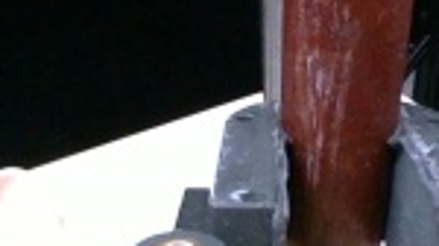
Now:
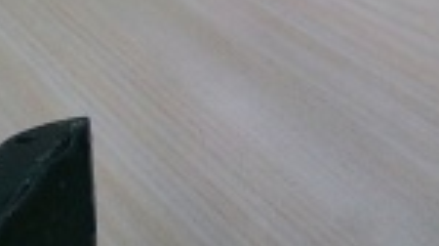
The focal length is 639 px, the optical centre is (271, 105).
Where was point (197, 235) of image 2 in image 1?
out of view
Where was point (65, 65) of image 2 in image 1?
out of view
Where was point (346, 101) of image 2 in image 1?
out of view
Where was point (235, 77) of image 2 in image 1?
out of view
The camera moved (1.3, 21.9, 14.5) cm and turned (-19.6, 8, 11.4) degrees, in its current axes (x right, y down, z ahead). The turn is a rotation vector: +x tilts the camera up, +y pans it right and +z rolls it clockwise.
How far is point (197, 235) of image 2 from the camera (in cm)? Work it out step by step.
Same point in image 1: out of view, so can't triangulate
Depth ≈ 14.4 cm
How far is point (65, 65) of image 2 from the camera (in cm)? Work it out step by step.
Same point in image 1: out of view, so can't triangulate
Depth ≈ 17.7 cm
